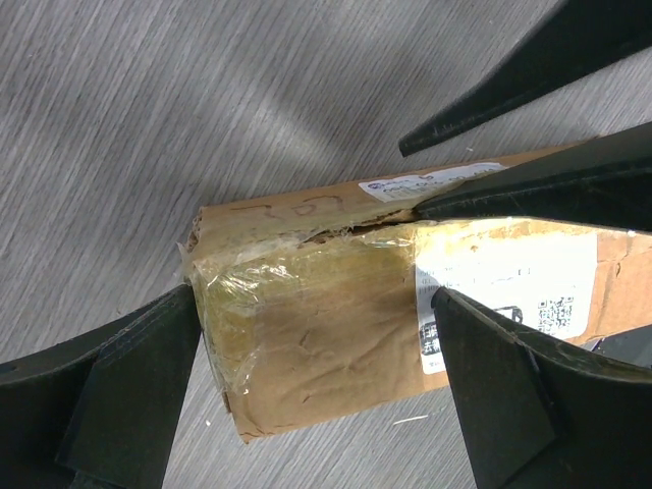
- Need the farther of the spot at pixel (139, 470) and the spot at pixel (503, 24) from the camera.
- The spot at pixel (503, 24)
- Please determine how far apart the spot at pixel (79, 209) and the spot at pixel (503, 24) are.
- 217 mm
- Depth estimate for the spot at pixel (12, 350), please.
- 181 mm
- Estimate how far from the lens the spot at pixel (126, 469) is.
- 92 mm
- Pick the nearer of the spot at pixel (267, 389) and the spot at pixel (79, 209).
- The spot at pixel (267, 389)
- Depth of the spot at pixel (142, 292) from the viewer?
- 188 mm
